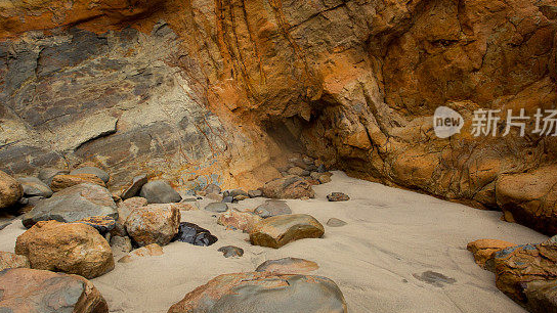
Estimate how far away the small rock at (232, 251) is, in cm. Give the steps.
Opposite edges: (218, 251), (243, 251)
Actual size ≈ 23.8 cm
Size in pixels = 243 - 218 = 25 px
Focal length ≈ 330 px
Depth = focal length · actual size / size in pixels = 330 · 23.8 / 25 = 314.2 cm
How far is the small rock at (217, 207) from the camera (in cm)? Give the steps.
Opposite edges: (204, 207), (228, 207)
Actual size ≈ 34.0 cm
Size in pixels = 228 - 204 = 24 px
Depth = focal length · actual size / size in pixels = 330 · 34.0 / 24 = 467.5 cm
